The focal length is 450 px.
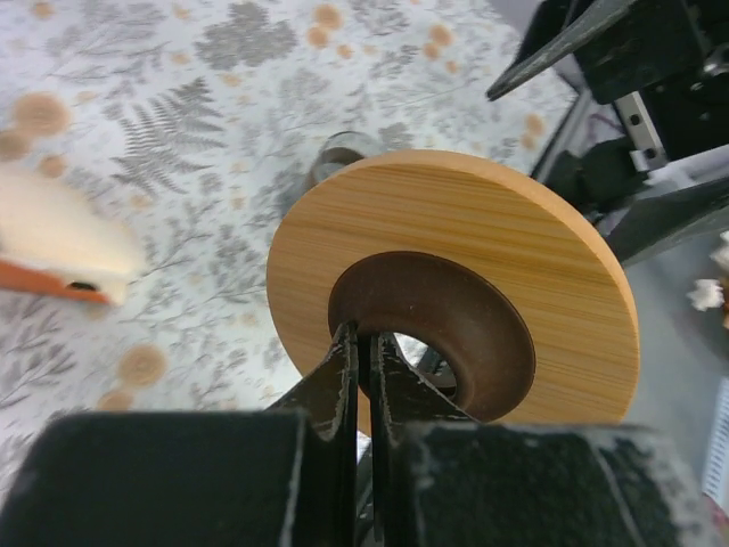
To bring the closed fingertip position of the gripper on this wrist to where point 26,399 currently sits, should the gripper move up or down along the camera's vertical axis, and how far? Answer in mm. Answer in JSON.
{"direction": "down", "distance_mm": 86}

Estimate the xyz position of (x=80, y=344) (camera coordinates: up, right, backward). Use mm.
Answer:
(-63, -263, -399)

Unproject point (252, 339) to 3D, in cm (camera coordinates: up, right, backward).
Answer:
(-6.6, -12.3, -46.1)

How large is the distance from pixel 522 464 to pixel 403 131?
23.99 inches

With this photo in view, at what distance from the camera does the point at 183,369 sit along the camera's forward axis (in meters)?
0.428

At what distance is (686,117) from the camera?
0.221m

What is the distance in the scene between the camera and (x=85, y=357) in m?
0.399

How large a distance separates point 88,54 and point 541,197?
1.749 ft

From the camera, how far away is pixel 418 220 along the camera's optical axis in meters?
0.121

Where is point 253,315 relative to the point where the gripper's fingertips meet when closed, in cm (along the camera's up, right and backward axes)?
(-2.2, -12.1, -31.7)

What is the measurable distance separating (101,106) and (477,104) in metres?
0.496

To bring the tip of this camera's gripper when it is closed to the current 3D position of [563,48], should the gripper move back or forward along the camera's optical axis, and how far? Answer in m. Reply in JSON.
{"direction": "forward", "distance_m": 0.022}

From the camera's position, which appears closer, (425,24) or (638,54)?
(638,54)

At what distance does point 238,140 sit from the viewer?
19.94 inches

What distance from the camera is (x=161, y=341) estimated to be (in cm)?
42.7

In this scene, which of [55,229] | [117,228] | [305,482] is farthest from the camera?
[117,228]

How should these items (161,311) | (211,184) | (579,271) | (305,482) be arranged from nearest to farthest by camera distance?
(305,482)
(579,271)
(161,311)
(211,184)

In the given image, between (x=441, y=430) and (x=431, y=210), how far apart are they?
0.090 meters

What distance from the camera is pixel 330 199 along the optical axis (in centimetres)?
12.7

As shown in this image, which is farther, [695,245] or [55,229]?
[695,245]

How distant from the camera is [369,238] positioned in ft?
0.425

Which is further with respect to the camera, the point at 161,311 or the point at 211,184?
the point at 211,184

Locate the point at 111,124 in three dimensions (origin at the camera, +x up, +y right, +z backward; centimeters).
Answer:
(15.4, -26.8, -45.5)

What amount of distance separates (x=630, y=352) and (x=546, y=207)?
4.6 cm

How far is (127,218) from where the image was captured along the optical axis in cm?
44.0

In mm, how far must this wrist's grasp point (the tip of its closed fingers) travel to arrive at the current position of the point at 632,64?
185

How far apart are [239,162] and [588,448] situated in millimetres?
516
